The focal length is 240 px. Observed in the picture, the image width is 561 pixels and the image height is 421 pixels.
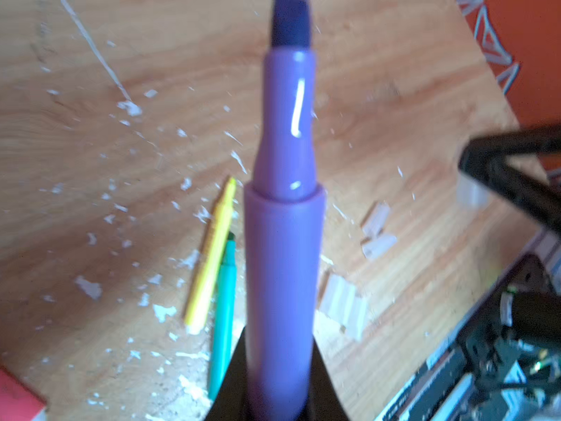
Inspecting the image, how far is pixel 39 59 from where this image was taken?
0.180 m

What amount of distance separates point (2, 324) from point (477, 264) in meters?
0.473

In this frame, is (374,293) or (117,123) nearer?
(117,123)

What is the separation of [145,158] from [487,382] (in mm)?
433

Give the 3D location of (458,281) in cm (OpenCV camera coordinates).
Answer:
(22.1, 8.2, 30.6)

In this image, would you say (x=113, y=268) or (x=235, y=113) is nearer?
(x=113, y=268)

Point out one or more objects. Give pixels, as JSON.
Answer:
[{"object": "purple pen", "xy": [284, 204]}]

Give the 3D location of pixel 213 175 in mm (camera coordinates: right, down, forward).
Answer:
(-63, -30, 217)

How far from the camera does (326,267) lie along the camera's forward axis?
0.800 feet

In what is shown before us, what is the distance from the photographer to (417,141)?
319 millimetres

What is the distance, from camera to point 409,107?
324 mm

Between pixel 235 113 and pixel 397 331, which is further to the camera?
pixel 397 331

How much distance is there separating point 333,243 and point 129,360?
0.199 m

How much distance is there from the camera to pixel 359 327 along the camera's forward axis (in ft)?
0.810

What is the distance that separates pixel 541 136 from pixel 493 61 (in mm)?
514

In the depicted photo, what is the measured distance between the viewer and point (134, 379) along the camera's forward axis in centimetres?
17.5

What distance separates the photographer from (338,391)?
230 millimetres

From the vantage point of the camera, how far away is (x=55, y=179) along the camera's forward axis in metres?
0.173
